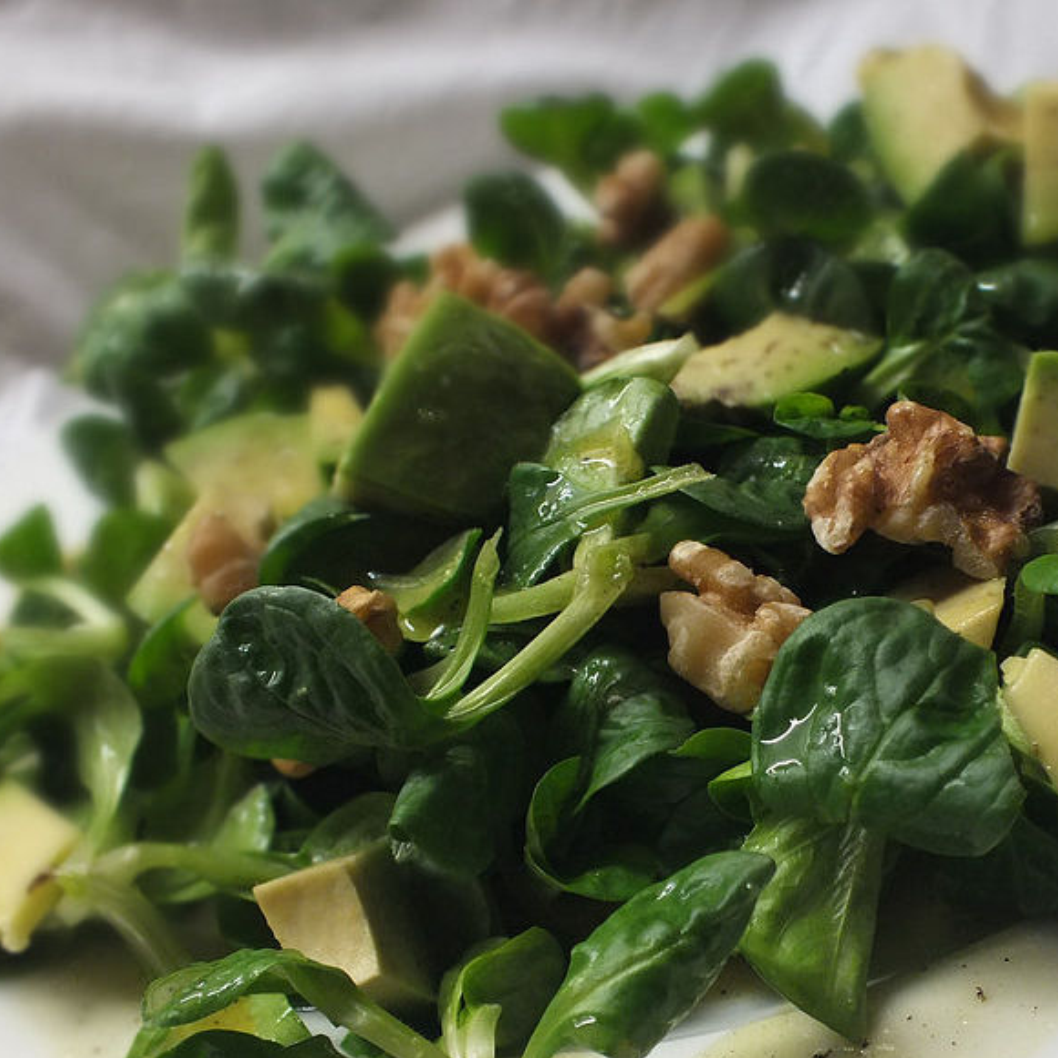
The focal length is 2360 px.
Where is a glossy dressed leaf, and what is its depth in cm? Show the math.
Position in the image: (885, 730)
Edges: (776, 661), (1016, 812)
Size in pixels = sqrt((1016 - 776)^2 + (812 - 661)^2) = 284 px
Actual size: about 2.8 cm
Distance from the camera = focal length * actual size / size in pixels = 2360 * 2.8 / 284 = 23.3 cm
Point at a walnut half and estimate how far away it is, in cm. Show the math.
Position in the image: (925, 491)
Edges: (812, 477), (1040, 508)
Size in pixels = sqrt((1040 - 812)^2 + (508 - 477)^2) = 230 px
Actual size: about 2.5 cm
Distance from the camera = focal length * actual size / size in pixels = 2360 * 2.5 / 230 = 25.7 cm
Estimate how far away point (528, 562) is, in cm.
27.1
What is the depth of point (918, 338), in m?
0.29
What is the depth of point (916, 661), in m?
0.23
